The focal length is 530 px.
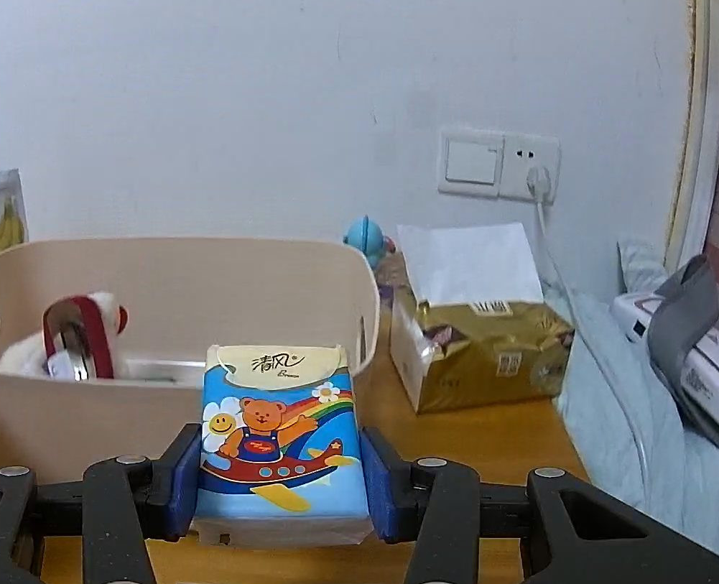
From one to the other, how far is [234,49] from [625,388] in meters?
0.598

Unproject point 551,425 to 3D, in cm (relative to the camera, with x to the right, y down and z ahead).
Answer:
(15.9, 10.6, 40.9)

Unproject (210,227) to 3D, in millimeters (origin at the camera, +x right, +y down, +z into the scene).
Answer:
(-208, -92, 730)

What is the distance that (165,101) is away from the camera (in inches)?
25.74

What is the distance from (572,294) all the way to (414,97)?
319 mm

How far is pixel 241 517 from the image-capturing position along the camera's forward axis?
0.116 metres

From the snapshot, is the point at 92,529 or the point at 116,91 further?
the point at 116,91

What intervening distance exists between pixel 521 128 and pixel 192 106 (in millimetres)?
446

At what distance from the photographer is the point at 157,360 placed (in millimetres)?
443

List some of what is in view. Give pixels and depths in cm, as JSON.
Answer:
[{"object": "gold tissue box", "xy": [480, 349], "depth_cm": 39.9}, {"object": "bin", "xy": [158, 406], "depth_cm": 22.7}, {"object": "tissue pack", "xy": [278, 429], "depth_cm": 13.2}]

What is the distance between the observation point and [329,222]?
738mm

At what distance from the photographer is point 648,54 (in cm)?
65.3

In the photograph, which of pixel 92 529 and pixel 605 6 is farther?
pixel 605 6

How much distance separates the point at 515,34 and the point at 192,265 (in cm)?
52.7

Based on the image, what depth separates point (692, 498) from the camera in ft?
1.381

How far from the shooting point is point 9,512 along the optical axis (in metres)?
0.065

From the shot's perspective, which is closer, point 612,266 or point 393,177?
point 393,177

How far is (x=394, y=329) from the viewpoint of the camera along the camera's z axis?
0.468 meters
